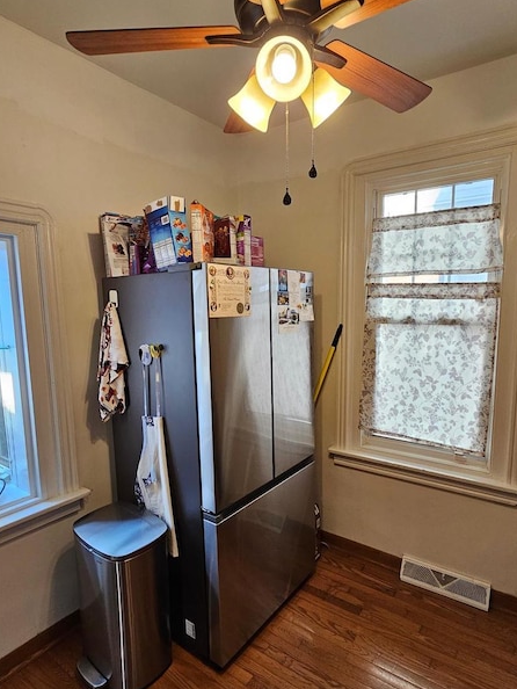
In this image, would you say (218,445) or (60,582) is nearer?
(218,445)

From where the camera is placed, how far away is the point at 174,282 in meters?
1.57

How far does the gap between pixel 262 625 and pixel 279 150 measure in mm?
2687

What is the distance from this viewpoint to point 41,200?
5.80 feet

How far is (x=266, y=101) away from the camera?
1.26 meters

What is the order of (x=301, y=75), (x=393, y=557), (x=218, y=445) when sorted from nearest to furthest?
1. (x=301, y=75)
2. (x=218, y=445)
3. (x=393, y=557)

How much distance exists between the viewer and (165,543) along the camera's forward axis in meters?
1.65

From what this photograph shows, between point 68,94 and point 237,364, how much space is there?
145 centimetres

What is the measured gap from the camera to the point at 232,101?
121 cm

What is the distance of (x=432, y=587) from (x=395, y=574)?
0.71 feet

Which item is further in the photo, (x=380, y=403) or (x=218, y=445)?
(x=380, y=403)

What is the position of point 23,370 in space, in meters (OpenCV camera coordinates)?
(-1.01, 0.12, 1.74)

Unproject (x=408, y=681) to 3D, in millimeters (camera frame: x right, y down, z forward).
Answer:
(634, 1417, 1543)

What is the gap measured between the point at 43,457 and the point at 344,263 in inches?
72.3

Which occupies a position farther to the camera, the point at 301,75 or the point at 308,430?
the point at 308,430

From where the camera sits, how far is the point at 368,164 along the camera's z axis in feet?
7.09

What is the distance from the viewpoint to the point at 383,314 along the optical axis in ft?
7.14

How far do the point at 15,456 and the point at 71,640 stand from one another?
2.98 ft

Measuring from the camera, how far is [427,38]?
1668 millimetres

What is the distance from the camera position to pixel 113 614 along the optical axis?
153 cm

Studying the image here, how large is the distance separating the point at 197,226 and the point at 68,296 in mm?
716

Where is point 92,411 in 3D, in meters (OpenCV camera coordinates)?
(-0.81, 0.33, 1.95)

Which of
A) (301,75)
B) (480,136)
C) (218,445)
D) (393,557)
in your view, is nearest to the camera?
(301,75)
